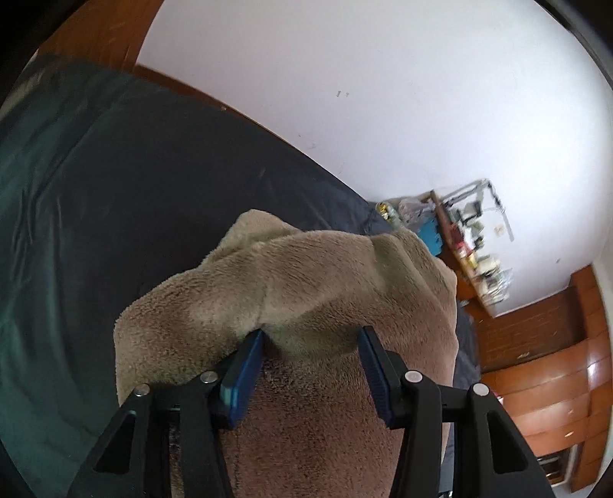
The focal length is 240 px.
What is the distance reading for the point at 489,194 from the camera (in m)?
1.37

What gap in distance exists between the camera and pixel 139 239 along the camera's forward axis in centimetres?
11.7

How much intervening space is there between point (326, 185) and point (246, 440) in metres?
0.25

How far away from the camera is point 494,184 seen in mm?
1289

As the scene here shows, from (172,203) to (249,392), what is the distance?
0.13 m

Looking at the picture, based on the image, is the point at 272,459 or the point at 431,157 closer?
the point at 272,459

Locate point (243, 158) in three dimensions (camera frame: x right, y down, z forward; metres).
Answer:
(-0.062, -0.103, 0.197)

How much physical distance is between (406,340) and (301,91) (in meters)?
1.42

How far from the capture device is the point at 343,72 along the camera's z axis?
938 millimetres

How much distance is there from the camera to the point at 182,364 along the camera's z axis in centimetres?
7.9

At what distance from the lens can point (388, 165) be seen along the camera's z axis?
1419mm

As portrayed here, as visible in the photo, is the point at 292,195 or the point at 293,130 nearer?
the point at 292,195

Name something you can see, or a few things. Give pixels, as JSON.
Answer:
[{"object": "dark bed", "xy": [115, 184]}, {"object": "fleece", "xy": [307, 275]}]

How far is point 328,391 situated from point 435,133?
1568 mm

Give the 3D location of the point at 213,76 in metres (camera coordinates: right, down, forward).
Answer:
(-0.576, -1.146, 0.966)

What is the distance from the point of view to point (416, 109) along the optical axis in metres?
1.04

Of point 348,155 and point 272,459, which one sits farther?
point 348,155

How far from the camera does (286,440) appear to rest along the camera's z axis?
80mm
